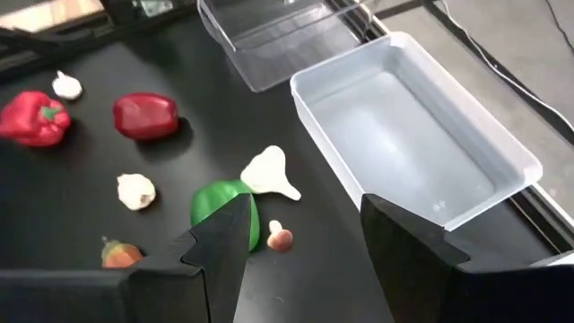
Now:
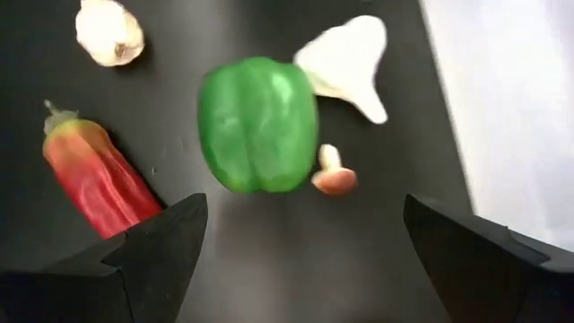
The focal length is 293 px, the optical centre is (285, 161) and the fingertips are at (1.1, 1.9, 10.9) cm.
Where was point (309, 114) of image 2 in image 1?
[250, 203]
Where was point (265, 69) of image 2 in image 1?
[221, 185]
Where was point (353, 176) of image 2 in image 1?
[289, 233]
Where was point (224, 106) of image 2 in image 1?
[203, 209]
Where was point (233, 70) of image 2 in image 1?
[205, 190]
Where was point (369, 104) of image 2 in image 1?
[288, 191]
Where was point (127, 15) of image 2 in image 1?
[145, 179]
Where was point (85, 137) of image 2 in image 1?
[127, 252]
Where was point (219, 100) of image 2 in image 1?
[200, 207]
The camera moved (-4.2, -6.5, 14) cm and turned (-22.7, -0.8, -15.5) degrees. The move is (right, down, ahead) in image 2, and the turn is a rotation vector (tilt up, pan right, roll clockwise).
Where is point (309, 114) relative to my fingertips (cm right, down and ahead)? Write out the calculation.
Match in image 1: (250, 203)
Lens distortion: small
With the camera's turn undone = (250, 203) rotated by (22.7, 0.8, 15.5) degrees = (259, 76)
Shift in x = 259 - 309 = -50 px
Pixels from centre = 259 - 285 = -26 px
Depth = (focal length × move right - pixels from centre × move ahead) / shift = (293 × (-4.2) - (-26) × 14) / (-50) = (-1230.6 - (-364)) / (-50) = -866.6 / (-50) = 17.3 cm
Right of the camera = (x - centre x) × depth / focal length = (309 - 285) × 17.3 / 293 = 1.4 cm
Down from the camera = (y - centre y) × depth / focal length = (114 - 161) × 17.3 / 293 = -2.8 cm
From the fingertips = (right, down, depth) - fingertips = (1.4, -2.8, 17.3) - (1.1, 1.9, 10.9) = (0.3, -4.7, 6.4) cm
Between the fingers? no
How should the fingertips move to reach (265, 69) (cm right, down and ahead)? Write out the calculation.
Match in image 1: (221, 185)
Lens distortion: small
With the camera's turn undone = (221, 185) rotated by (22.7, 0.8, 15.5) degrees = (234, 48)
Shift in x = 234 - 265 = -31 px
Pixels from centre = 234 - 285 = -51 px
Depth = (focal length × move right - pixels from centre × move ahead) / shift = (293 × (-4.2) - (-51) × 14) / (-31) = (-1230.6 - (-714)) / (-31) = -516.6 / (-31) = 16.7 cm
Right of the camera = (x - centre x) × depth / focal length = (265 - 285) × 16.7 / 293 = -1.1 cm
Down from the camera = (y - centre y) × depth / focal length = (69 - 161) × 16.7 / 293 = -5.2 cm
From the fingertips = (right, down, depth) - fingertips = (-1.1, -5.2, 16.7) - (1.1, 1.9, 10.9) = (-2.2, -7.1, 5.8) cm
Between the fingers? no
